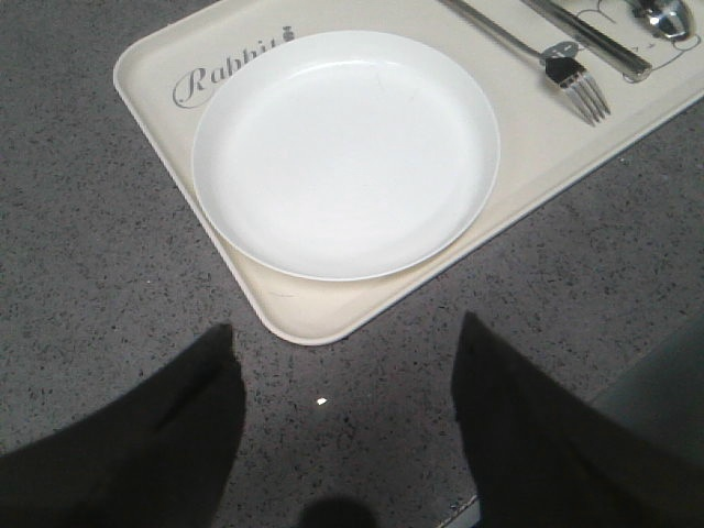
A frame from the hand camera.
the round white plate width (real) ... 180 mm.
